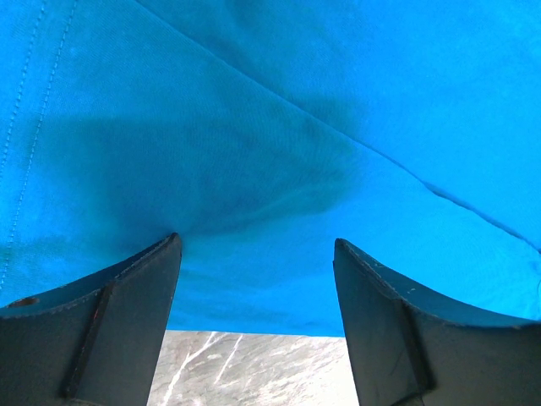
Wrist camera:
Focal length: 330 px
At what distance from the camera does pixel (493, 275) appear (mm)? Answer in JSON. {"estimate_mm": 278}
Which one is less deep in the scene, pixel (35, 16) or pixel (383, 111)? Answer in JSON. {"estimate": "pixel (35, 16)"}
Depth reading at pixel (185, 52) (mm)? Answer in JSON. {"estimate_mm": 115}
